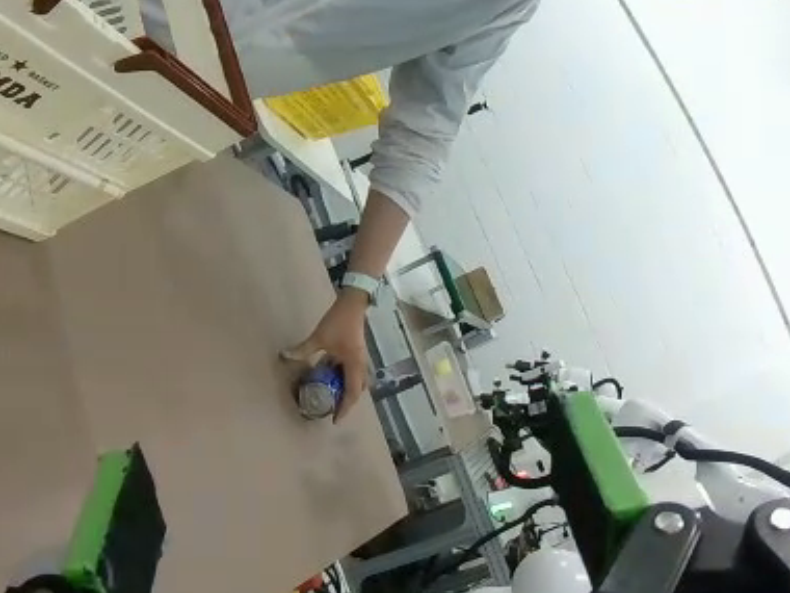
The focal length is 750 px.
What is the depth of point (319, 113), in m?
1.63
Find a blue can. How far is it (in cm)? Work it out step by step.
Position in the image: (323, 379)
Edge pixels: (321, 365), (321, 417)
Span in pixels = 417 − 365 = 52 px
Real span ≈ 7.1 cm
Distance = focal length × real span ÷ span in pixels = 750 × 7.1 ÷ 52 = 102.4 cm
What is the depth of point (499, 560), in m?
2.50
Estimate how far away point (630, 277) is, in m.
4.19
